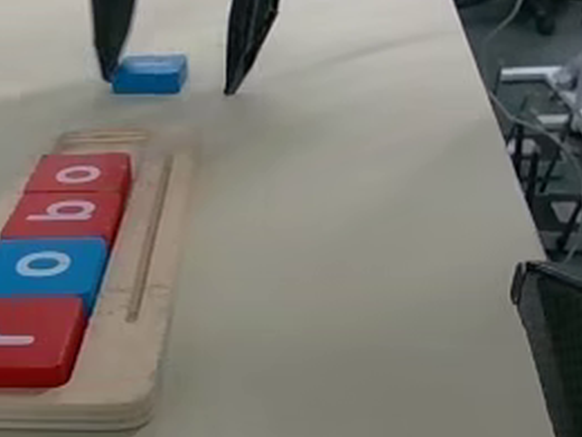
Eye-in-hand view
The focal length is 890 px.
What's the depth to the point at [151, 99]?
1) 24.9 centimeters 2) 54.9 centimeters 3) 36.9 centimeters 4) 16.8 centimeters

3) 36.9 centimeters

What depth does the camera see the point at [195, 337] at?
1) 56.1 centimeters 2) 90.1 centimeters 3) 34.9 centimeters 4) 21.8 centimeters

4) 21.8 centimeters

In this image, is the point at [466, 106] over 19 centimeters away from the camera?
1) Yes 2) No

1) Yes

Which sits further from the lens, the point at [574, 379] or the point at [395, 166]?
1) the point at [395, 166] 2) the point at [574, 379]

1) the point at [395, 166]

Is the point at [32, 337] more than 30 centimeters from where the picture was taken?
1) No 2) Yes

1) No

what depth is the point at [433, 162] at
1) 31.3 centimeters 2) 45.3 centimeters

1) 31.3 centimeters

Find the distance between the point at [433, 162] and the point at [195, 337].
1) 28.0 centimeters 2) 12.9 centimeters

2) 12.9 centimeters

